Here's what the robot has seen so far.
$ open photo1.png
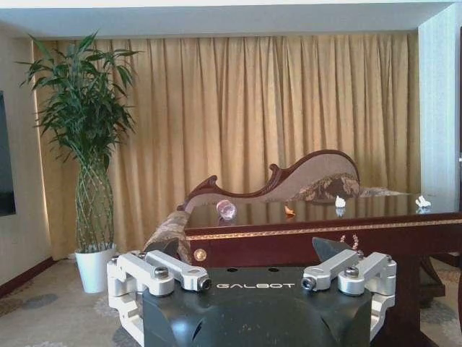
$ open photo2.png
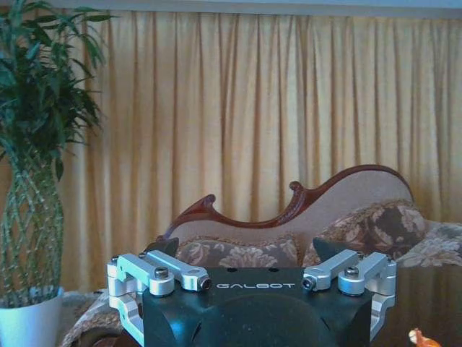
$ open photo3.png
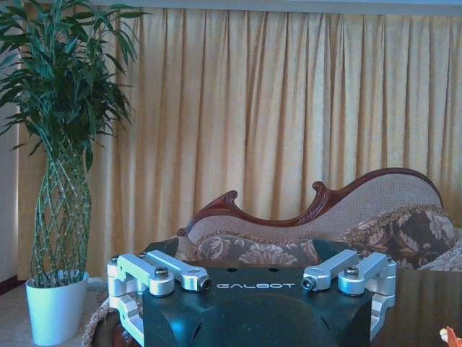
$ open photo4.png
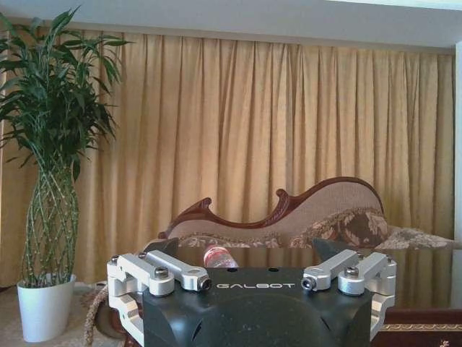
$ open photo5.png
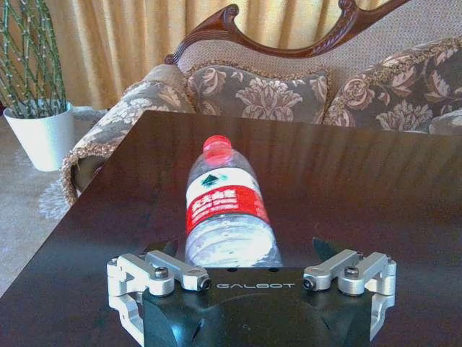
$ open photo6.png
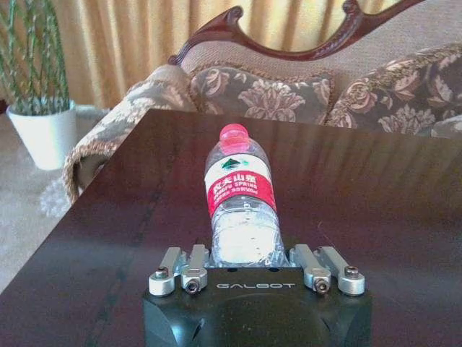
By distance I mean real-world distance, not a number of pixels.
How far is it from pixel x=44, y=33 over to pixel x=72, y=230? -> Somewhere around 158 centimetres.
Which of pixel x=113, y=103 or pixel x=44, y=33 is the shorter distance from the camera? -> The nearer one is pixel x=44, y=33.
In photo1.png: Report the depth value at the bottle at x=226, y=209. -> Approximately 110 centimetres.
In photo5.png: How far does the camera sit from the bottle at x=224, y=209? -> Looks like 20 centimetres.
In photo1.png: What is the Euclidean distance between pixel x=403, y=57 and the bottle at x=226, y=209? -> Around 329 centimetres.
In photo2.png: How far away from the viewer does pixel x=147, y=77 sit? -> It's about 232 centimetres away.
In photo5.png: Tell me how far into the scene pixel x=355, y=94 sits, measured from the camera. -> That's 132 centimetres.
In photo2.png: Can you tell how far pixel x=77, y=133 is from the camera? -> Maybe 222 centimetres.
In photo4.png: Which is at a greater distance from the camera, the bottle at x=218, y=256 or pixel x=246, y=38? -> My answer is pixel x=246, y=38.
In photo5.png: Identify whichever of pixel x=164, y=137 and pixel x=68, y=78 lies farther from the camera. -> Farther: pixel x=68, y=78
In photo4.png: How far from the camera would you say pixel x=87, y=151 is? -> Looks like 249 centimetres.
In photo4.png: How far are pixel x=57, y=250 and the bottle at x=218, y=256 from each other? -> Just about 177 centimetres.
